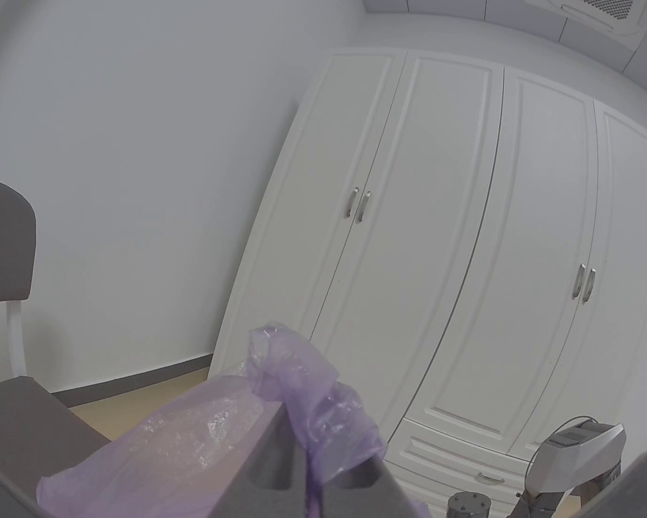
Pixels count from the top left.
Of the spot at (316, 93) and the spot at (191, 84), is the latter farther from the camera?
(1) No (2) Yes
(1)
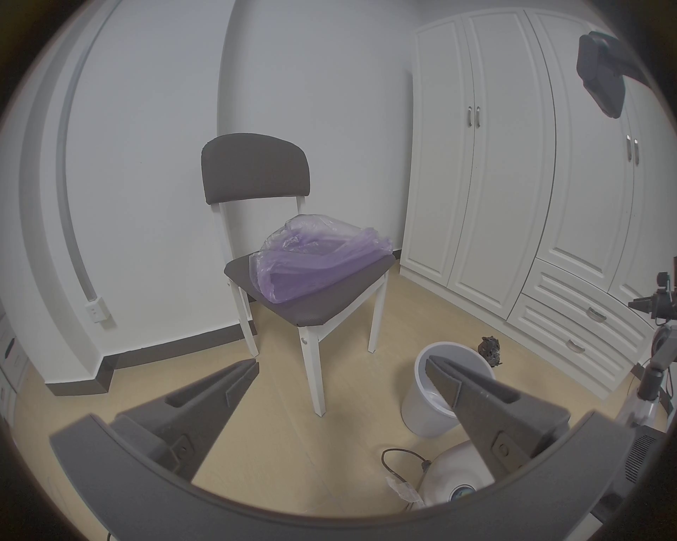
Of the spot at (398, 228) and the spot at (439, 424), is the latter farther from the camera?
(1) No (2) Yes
(1)
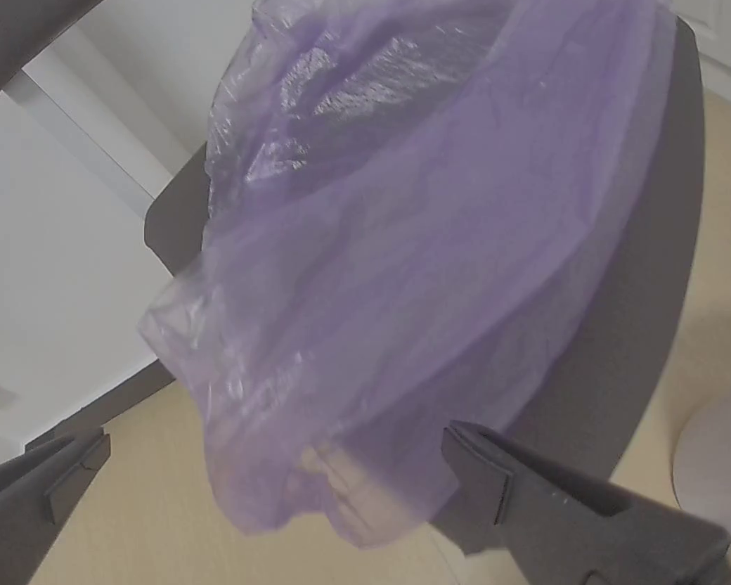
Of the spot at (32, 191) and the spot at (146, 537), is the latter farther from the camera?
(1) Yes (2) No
(1)
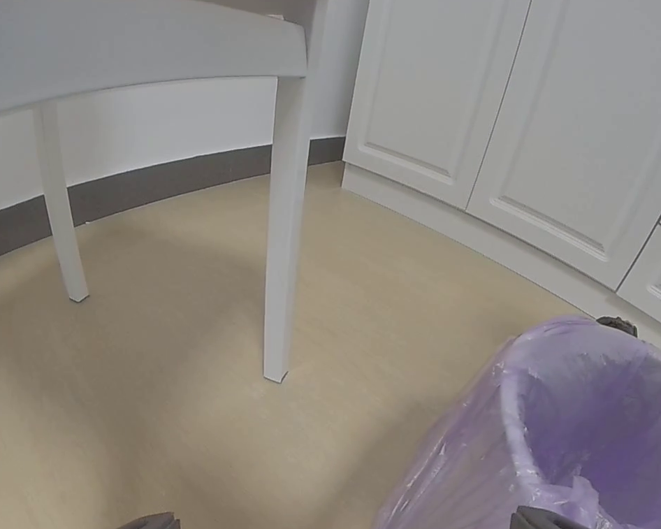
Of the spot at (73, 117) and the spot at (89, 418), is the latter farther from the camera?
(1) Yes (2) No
(2)
